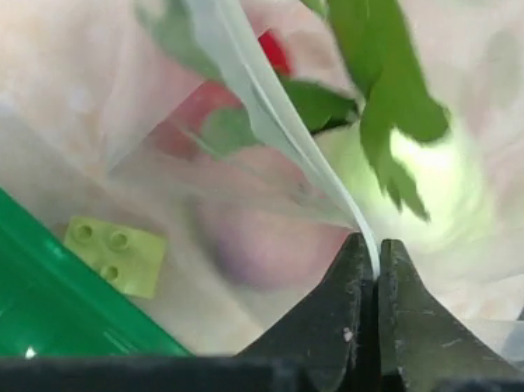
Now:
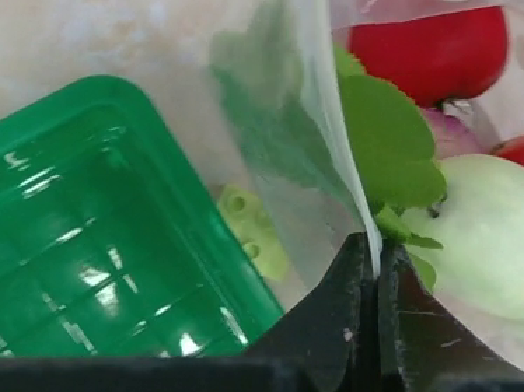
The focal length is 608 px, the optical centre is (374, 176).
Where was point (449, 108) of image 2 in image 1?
hidden
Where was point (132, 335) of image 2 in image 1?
hidden
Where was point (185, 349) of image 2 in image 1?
hidden
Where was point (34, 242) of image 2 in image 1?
out of view
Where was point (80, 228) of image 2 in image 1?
out of view
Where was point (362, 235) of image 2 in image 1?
on the gripper
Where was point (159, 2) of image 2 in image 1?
out of view
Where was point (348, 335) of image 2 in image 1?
on the gripper
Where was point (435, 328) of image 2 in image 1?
on the gripper
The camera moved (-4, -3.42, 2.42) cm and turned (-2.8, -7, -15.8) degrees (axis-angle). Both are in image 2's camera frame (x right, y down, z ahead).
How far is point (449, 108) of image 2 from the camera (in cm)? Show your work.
Same point in image 1: hidden, so can't triangulate
Estimated depth ≈ 29.3 cm
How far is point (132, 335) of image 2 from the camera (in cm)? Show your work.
Same point in image 1: hidden, so can't triangulate
Estimated depth ≈ 27.7 cm
